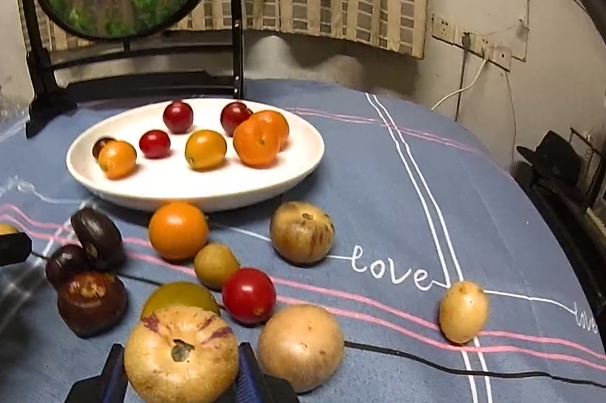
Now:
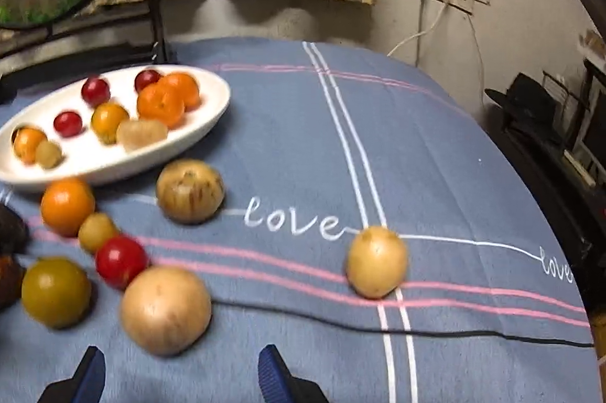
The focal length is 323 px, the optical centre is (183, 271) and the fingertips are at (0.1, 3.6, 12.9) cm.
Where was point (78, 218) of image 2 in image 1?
[194, 244]
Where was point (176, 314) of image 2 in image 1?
[326, 352]
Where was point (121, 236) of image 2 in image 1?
[248, 270]
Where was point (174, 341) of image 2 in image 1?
[320, 377]
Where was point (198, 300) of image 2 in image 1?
[339, 339]
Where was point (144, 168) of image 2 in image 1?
[250, 202]
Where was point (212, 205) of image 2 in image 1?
[326, 248]
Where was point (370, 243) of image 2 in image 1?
[464, 295]
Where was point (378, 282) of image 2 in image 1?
[468, 330]
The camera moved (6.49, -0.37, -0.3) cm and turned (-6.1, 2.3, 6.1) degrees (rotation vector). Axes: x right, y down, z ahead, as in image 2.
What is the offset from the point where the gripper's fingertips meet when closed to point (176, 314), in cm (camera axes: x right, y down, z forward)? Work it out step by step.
Match in image 1: (326, 352)
Lens distortion: too large to triangulate
Estimated depth ≈ 13.8 cm
Right of the camera = (x - centre x) · depth / focal length = (176 - 183) · 13.8 / 323 = -0.3 cm
Down from the camera = (y - centre y) · depth / focal length = (314 - 271) · 13.8 / 323 = 1.8 cm
From the fingertips = (right, down, depth) - fingertips = (-0.3, 1.8, 13.8) - (0.1, 3.6, 12.9) = (-0.4, -1.8, 0.9) cm
Is that point where the fingertips would close? maybe
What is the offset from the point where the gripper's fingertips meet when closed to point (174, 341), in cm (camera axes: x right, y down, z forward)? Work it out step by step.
Match in image 1: (320, 377)
Lens distortion: too large to triangulate
Estimated depth ≈ 14.1 cm
Right of the camera = (x - centre x) · depth / focal length = (174 - 183) · 14.1 / 323 = -0.4 cm
Down from the camera = (y - centre y) · depth / focal length = (341 - 271) · 14.1 / 323 = 3.1 cm
From the fingertips = (right, down, depth) - fingertips = (-0.4, 3.1, 14.1) - (0.1, 3.6, 12.9) = (-0.5, -0.5, 1.2) cm
Is that point where the fingertips would close? maybe
